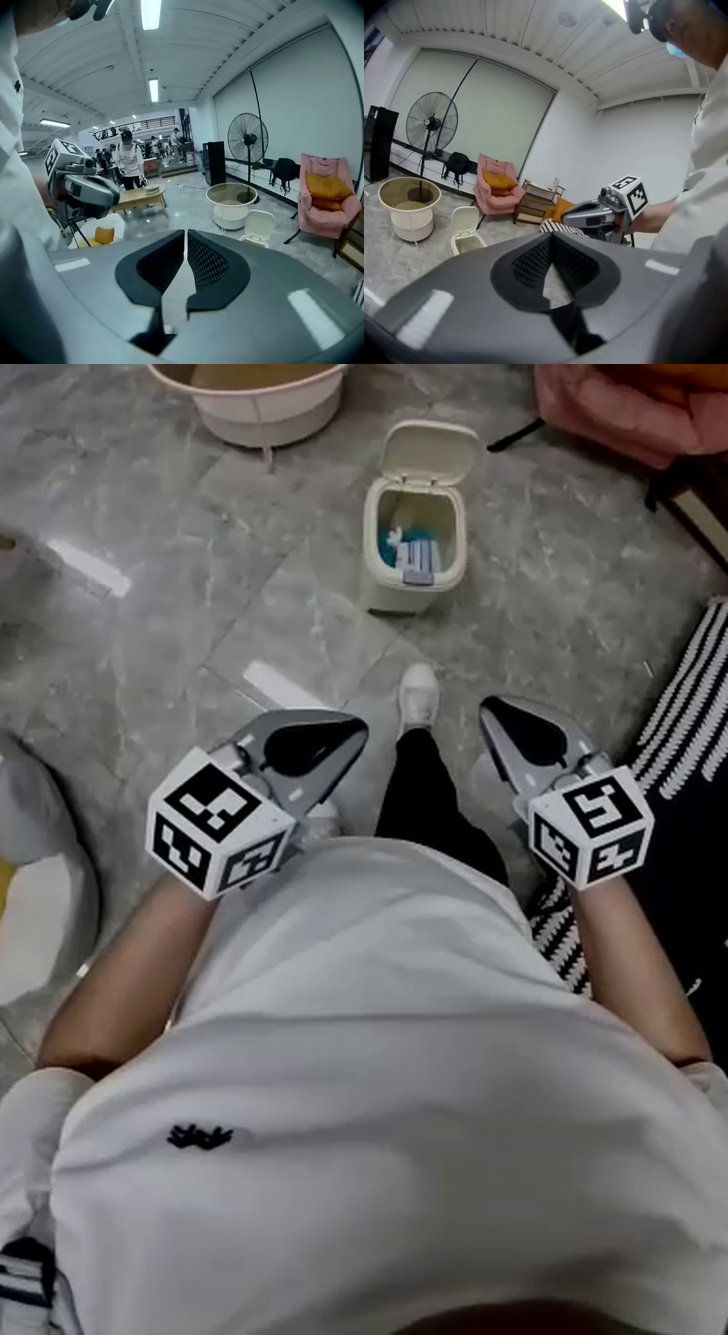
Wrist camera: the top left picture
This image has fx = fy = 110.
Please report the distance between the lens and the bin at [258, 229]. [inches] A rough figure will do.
Approximately 24 in.
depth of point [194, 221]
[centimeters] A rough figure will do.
It's about 153 cm away.
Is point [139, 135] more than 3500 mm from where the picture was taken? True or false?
true
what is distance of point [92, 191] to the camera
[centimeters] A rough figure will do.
Roughly 14 cm from the viewpoint.
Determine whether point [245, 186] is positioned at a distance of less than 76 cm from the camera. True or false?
false
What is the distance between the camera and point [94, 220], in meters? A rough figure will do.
Somewhere near 1.21 m.
